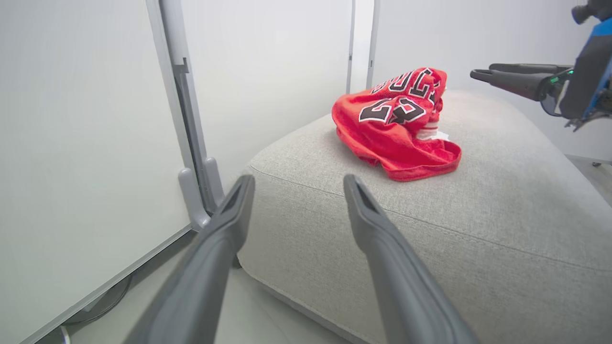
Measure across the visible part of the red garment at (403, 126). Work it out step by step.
Actual span ≈ 14.4 cm
Edges: (342, 140), (438, 119)
Apparent span = sqrt((438 - 342)^2 + (140 - 119)^2) = 98 px
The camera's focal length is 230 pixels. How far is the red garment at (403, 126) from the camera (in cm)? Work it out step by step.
Depth = focal length * actual span / apparent span = 230 * 14.4 / 98 = 33.8 cm
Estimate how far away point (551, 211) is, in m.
0.242
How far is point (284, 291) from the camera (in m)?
0.408
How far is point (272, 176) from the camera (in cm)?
37.2
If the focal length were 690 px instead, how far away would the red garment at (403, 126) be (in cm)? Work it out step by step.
Depth = focal length * actual span / apparent span = 690 * 14.4 / 98 = 101.4 cm
